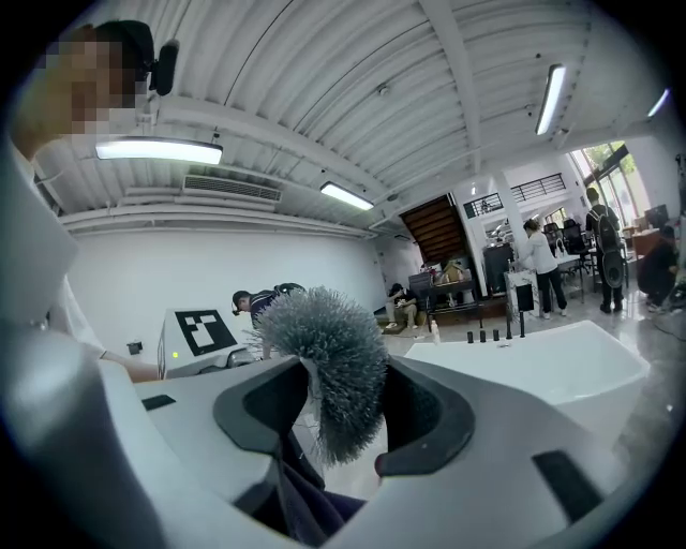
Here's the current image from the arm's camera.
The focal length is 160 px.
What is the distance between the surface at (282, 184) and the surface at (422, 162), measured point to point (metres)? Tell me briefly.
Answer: roughly 2.19 m
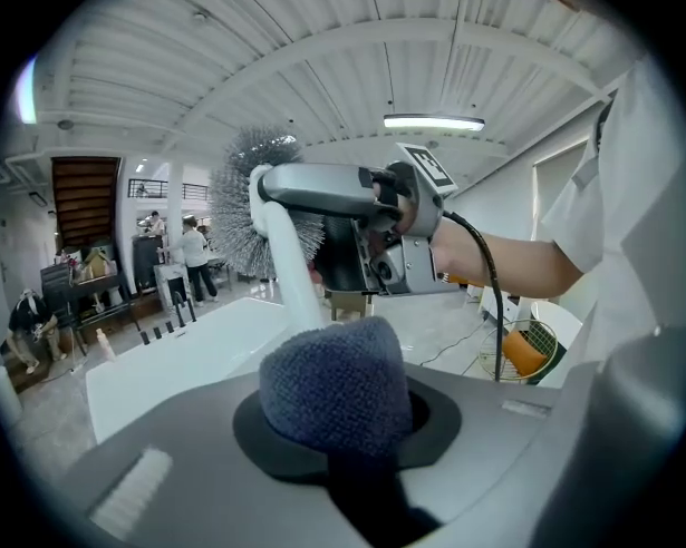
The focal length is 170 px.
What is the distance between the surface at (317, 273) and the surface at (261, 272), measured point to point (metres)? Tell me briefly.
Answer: roughly 0.06 m
